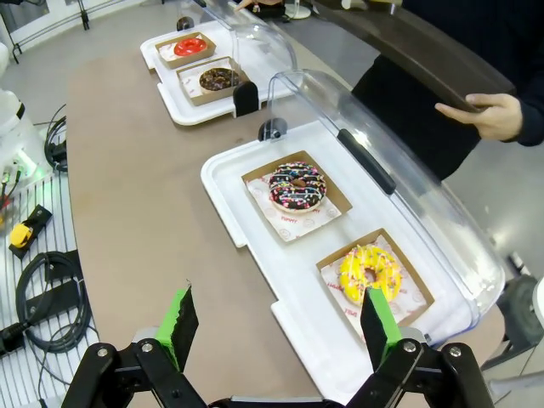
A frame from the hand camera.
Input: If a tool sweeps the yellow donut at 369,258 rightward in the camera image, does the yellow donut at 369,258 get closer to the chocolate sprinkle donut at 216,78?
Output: no
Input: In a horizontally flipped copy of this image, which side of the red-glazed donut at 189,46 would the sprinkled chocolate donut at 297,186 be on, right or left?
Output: left
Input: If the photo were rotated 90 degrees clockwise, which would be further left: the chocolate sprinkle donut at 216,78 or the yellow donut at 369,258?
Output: the yellow donut
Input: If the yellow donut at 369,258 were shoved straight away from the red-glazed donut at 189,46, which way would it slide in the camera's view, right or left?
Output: right
